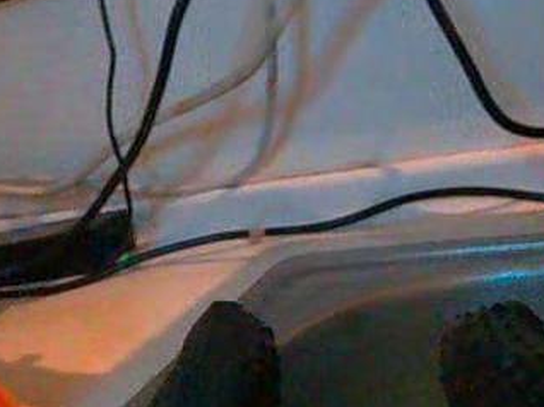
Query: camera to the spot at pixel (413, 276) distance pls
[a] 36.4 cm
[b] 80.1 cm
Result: a
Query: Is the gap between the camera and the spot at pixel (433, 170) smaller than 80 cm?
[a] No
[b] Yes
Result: b
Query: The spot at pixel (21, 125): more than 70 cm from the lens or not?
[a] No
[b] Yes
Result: a
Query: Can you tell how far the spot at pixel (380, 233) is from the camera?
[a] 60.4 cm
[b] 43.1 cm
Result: b
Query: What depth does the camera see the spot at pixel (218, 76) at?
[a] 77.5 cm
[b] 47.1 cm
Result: b
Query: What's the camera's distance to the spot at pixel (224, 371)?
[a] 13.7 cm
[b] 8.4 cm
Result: b
